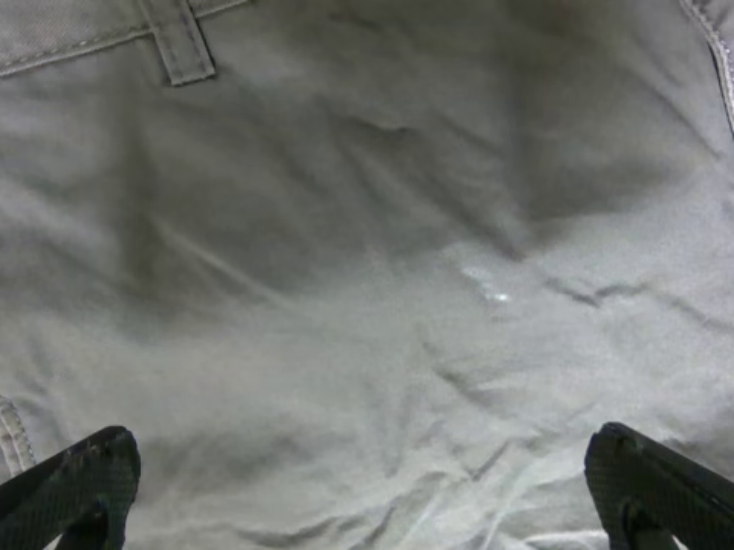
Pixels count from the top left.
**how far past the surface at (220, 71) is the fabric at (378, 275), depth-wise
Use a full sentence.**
With the surface at (220, 71) set to zero depth, the fabric at (378, 275) sits at 1.0 inches.

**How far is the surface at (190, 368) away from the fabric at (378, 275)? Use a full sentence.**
The surface at (190, 368) and the fabric at (378, 275) sit about 2.6 inches from each other.

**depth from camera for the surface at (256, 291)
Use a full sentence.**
The z-distance from the camera to the surface at (256, 291) is 5.8 inches.

